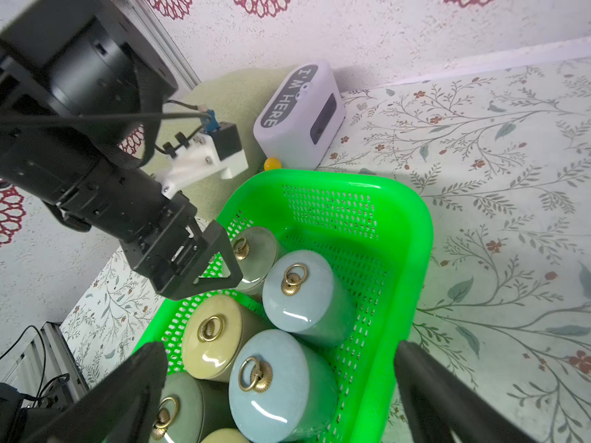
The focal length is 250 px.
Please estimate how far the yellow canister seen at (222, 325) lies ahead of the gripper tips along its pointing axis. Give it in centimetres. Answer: Roughly 12.1 cm.
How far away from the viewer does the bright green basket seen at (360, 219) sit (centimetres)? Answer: That's 31.3 cm.
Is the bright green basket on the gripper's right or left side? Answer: I'm going with right.
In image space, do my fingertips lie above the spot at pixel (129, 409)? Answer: Yes.
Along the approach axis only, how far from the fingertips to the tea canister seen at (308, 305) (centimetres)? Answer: About 11.0 cm.
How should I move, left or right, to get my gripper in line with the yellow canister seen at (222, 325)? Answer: Going by the photo, left.
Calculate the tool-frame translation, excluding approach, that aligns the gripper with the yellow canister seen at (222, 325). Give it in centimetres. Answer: In gripper coordinates, pointing the fingers straight at the yellow canister seen at (222, 325) calls for a shift of 6.2 cm to the left and 12.2 cm down.
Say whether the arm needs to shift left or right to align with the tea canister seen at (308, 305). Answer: Right, as far as I can tell.
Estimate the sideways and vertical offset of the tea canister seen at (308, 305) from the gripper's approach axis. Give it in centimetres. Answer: The alignment correction needed for the tea canister seen at (308, 305) in gripper coordinates is 2.5 cm to the right and 8.4 cm down.
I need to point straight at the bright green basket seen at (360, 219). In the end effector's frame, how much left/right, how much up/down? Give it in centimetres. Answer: The gripper should go 9.9 cm to the right and 5.4 cm down.
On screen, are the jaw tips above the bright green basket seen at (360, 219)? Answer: No.
